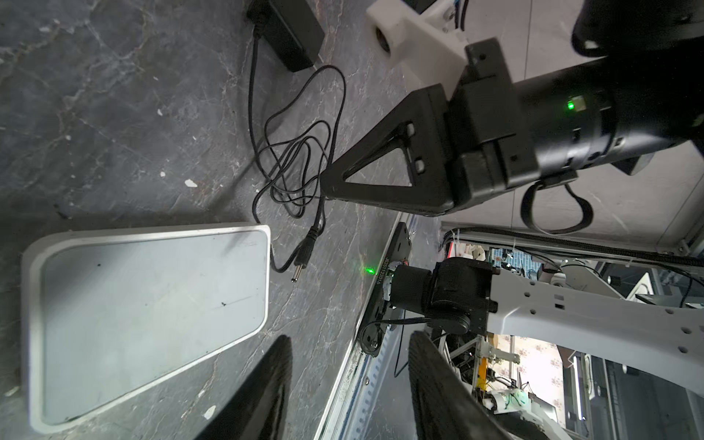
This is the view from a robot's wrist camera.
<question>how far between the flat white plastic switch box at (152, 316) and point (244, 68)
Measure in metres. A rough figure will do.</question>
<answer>0.15 metres</answer>
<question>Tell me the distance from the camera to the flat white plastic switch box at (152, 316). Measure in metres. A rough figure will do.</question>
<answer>0.12 metres</answer>
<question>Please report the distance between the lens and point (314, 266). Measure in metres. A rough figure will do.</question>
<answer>0.25 metres</answer>
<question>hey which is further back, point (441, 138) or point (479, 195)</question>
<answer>point (441, 138)</answer>
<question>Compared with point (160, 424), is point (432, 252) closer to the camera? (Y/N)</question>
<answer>N</answer>
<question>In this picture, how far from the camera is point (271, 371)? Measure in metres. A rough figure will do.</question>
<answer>0.08 metres</answer>
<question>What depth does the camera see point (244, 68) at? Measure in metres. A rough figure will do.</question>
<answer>0.17 metres</answer>
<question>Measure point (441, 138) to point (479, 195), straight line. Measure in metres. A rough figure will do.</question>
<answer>0.04 metres</answer>
